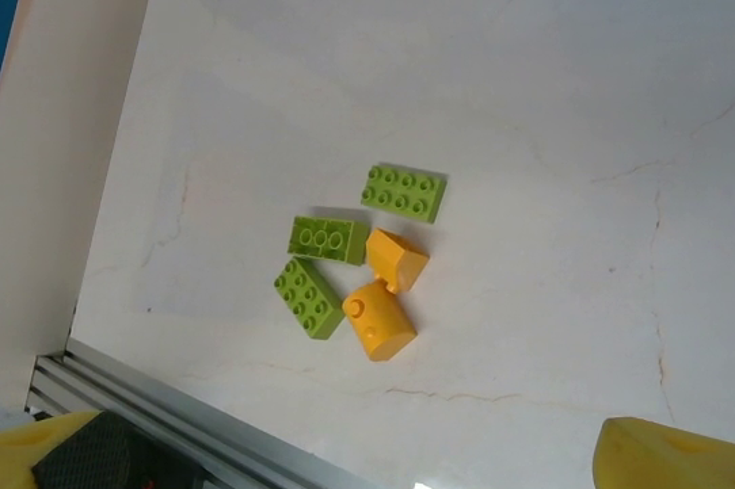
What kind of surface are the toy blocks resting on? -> A white, marble-patterned surface
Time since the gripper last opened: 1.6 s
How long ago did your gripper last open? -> My gripper last opened 1.6 seconds ago.
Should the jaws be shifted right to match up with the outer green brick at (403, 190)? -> yes
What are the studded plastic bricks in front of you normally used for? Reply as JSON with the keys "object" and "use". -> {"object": "studded plastic bricks", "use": "building toy structures"}
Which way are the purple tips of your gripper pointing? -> The gripper tips are yellow, not purple.
